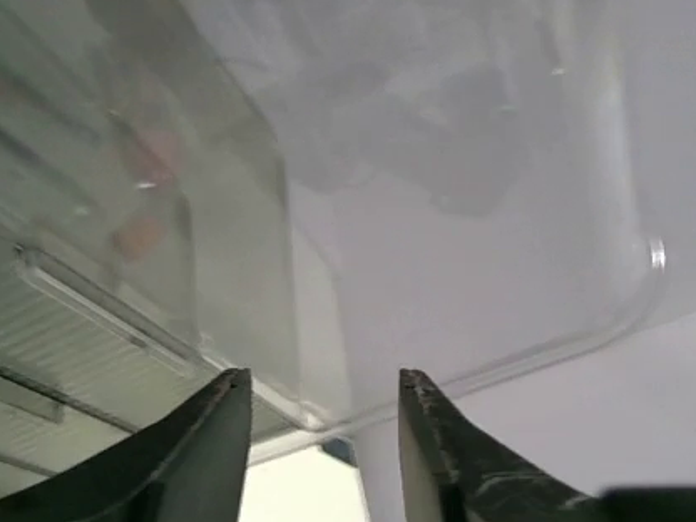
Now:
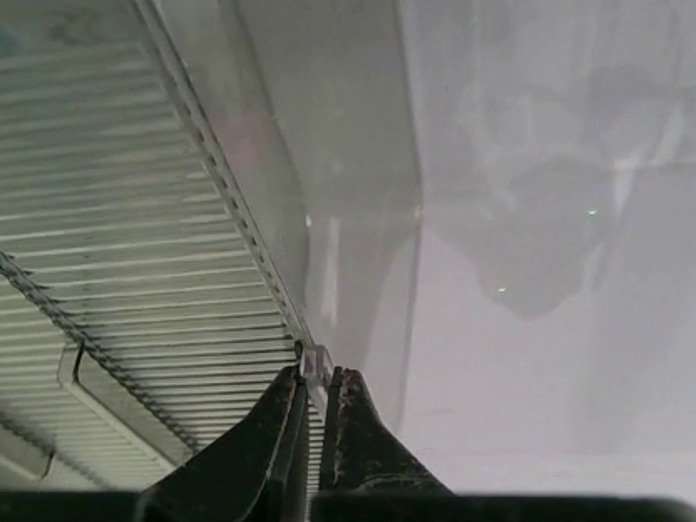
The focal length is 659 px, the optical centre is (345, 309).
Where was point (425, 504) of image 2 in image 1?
on the gripper
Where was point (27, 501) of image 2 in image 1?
on the gripper
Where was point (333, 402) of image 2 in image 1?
on the gripper
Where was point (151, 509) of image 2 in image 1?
on the gripper
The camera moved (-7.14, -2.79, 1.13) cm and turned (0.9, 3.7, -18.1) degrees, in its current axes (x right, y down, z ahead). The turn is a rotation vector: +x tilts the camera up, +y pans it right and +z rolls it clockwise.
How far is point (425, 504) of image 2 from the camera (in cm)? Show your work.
Match in image 1: it moves with the camera, so can't triangulate
Depth by eye ≈ 3.4 cm
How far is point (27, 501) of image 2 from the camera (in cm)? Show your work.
Match in image 1: it moves with the camera, so can't triangulate
Depth by eye ≈ 3.4 cm
